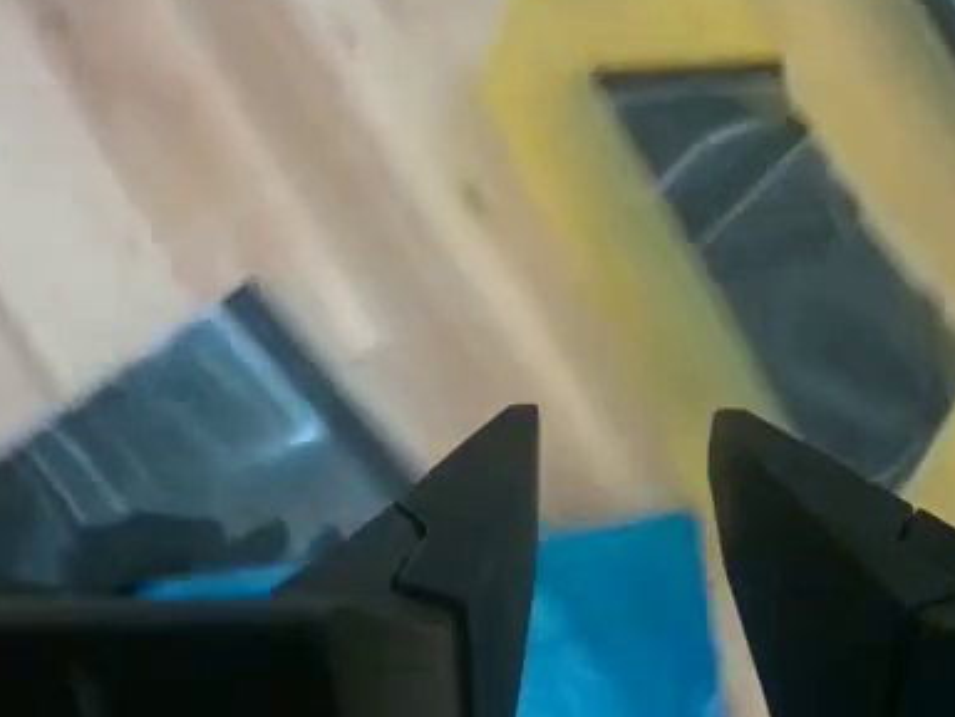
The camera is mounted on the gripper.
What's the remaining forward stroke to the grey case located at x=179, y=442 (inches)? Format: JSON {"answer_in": 4.2}
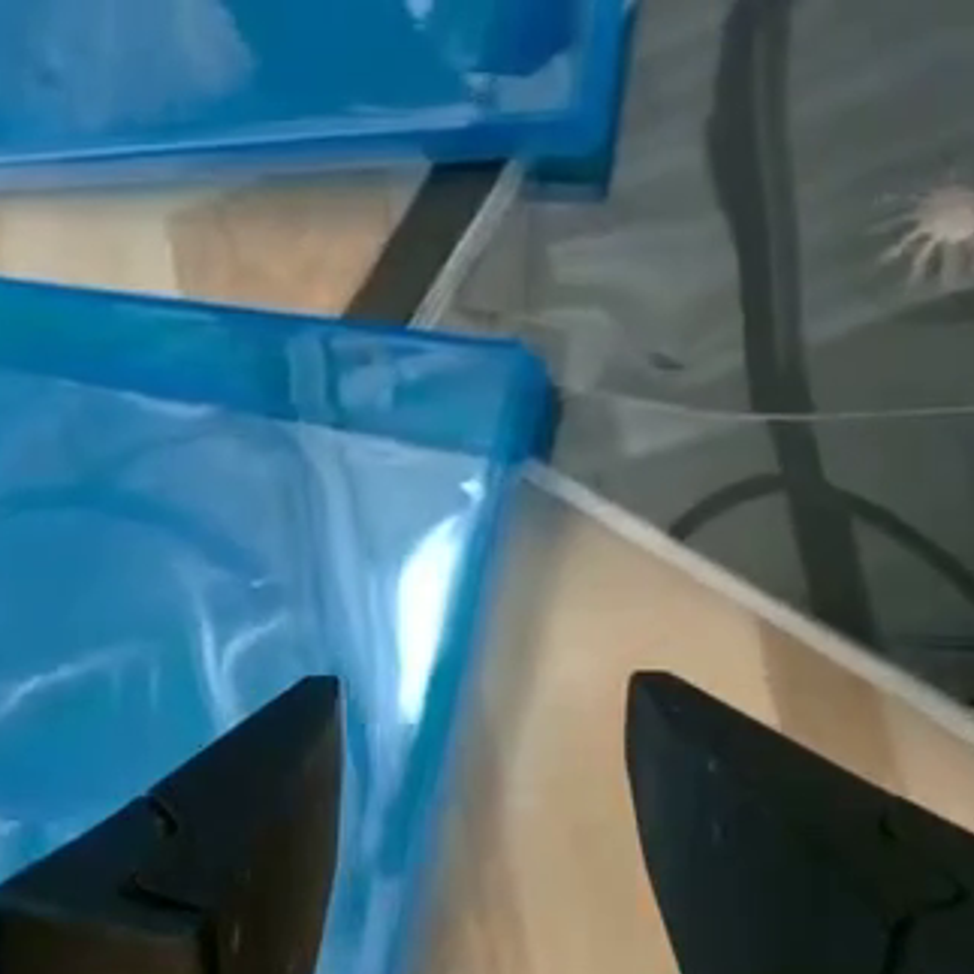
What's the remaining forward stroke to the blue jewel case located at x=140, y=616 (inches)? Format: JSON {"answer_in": 2.0}
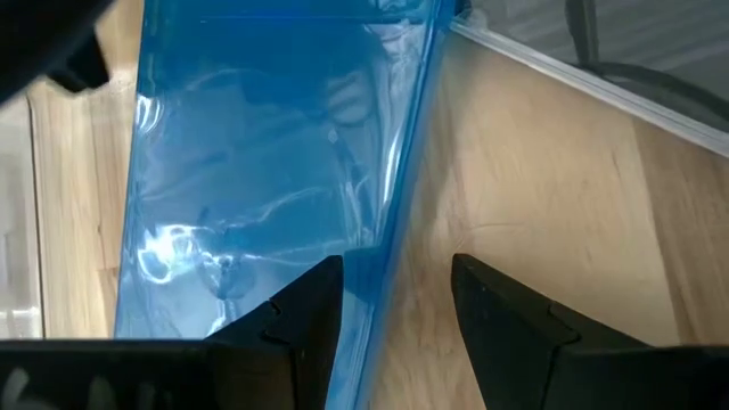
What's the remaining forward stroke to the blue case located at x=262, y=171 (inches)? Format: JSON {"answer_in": 1.5}
